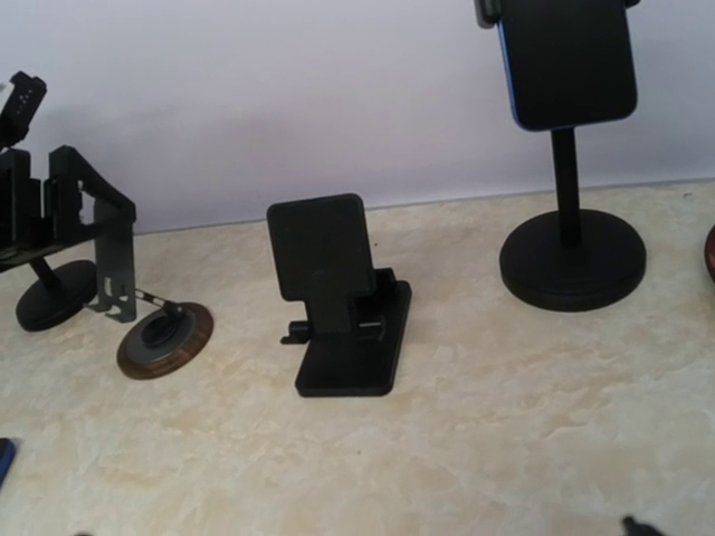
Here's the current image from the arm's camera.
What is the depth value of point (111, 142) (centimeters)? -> 64.8 centimeters
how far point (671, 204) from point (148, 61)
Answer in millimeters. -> 531 millimeters
